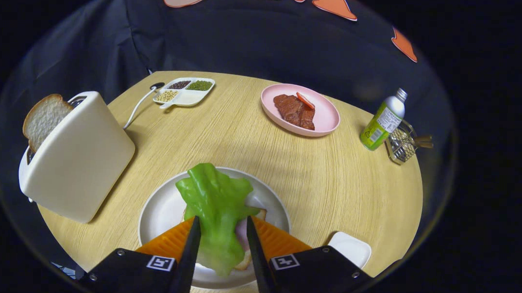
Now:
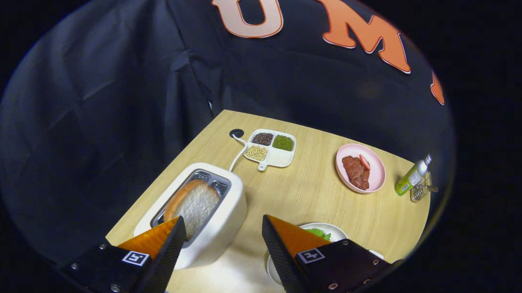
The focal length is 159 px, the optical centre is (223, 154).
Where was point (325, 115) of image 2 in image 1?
[260, 65]
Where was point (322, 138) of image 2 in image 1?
[251, 83]
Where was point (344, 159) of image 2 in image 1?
[275, 98]
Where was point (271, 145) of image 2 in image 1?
[184, 88]
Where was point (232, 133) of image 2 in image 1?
[153, 86]
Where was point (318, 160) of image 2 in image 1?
[241, 99]
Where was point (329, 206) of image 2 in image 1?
[250, 147]
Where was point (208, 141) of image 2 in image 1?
[128, 97]
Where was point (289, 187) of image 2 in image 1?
[194, 127]
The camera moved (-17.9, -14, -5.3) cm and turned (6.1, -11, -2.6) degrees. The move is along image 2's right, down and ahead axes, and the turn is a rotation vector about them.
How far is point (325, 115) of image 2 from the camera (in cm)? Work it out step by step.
Same point in image 1: (260, 65)
Lens distortion: too large to triangulate
Depth by eye ≈ 57.2 cm
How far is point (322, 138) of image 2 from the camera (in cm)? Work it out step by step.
Same point in image 1: (251, 83)
Lens distortion: too large to triangulate
Depth by eye ≈ 51.5 cm
